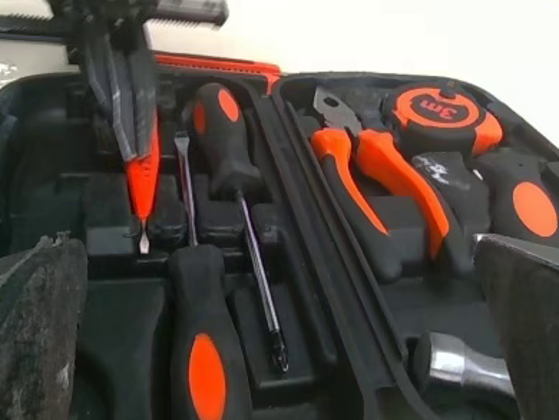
### For pixel <39, 354> and pixel <78, 270>, whose distance to the camera is larger?
My answer is pixel <78, 270>.

### Distance between pixel <338, 340> and pixel <220, 212> please
It comes to 78 millimeters.

### what depth is pixel <338, 340> at
190 millimeters, roughly.

